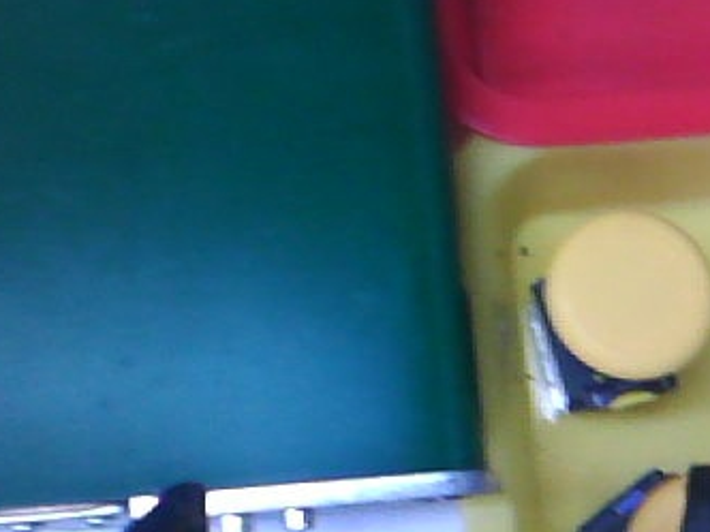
Between the surface at <529, 236> and the surface at <501, 291>, the distance is 2.3 centimeters.
Of the surface at <522, 9> and the surface at <289, 364>, the more distant from the viewpoint is the surface at <522, 9>.
Along the camera's viewing axis, the surface at <184, 272> is 24.3 centimeters out.
